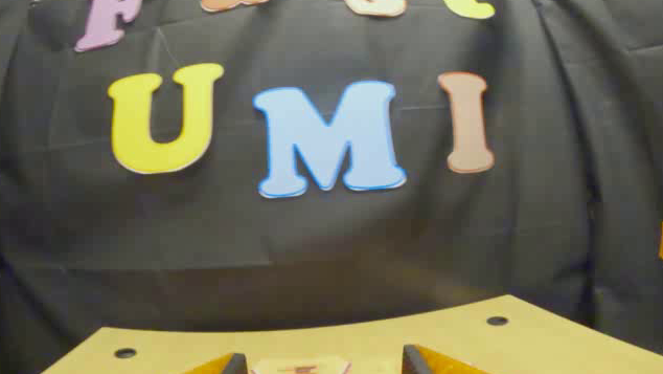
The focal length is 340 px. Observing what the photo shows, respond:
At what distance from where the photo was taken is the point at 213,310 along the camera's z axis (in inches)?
34.92

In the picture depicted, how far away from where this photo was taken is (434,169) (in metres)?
0.982

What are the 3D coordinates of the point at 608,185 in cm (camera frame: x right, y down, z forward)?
(81.9, -1.5, 74.0)

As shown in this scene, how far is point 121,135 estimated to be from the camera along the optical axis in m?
0.916

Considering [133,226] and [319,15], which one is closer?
[133,226]

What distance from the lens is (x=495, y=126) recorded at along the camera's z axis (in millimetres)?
1009

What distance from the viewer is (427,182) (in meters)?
0.978

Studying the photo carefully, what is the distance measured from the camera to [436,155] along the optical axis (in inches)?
38.72

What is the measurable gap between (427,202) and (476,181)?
188 millimetres

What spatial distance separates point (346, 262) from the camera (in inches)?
36.69

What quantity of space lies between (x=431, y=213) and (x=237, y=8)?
1.014 metres

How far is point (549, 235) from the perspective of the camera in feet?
3.087

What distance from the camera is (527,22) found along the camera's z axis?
936mm

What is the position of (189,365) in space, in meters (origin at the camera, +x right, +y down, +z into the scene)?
(-0.313, 0.446, 0.597)

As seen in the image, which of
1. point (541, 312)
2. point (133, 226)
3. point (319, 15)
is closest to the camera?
point (541, 312)

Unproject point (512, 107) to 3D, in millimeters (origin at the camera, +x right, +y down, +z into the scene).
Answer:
(622, -314, 1000)

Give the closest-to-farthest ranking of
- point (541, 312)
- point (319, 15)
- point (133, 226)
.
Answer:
point (541, 312)
point (133, 226)
point (319, 15)

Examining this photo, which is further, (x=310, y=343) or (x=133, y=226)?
(x=133, y=226)

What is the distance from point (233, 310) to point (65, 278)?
0.629 m

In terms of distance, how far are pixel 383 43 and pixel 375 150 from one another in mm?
417

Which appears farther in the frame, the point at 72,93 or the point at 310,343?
the point at 72,93

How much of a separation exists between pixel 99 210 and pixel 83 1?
110.3 cm

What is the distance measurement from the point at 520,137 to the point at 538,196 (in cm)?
22.7
